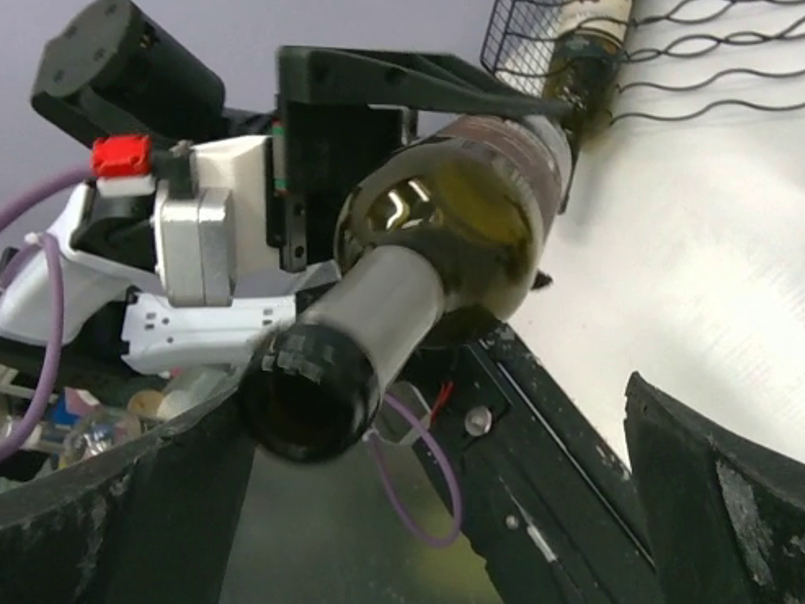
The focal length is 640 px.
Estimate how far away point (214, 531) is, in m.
0.122
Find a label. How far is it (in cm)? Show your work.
Position in the image: (598, 8)
Edge pixels: (563, 3), (629, 13)
Span in pixels = sqrt((629 - 563)**2 + (13 - 3)**2) = 67 px
Physical span ~ 6.7 cm
Depth = focal length * physical span / span in pixels = 640 * 6.7 / 67 = 64.0 cm
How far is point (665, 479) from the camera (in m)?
0.120
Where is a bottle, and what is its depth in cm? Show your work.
Position in the image: (441, 232)
Edge pixels: (343, 206), (458, 344)
Span in pixels = sqrt((458 - 343)**2 + (344 - 206)**2) = 180 px
Physical span ~ 5.8 cm
Depth = focal length * physical span / span in pixels = 640 * 5.8 / 180 = 20.6 cm
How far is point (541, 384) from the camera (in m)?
0.611
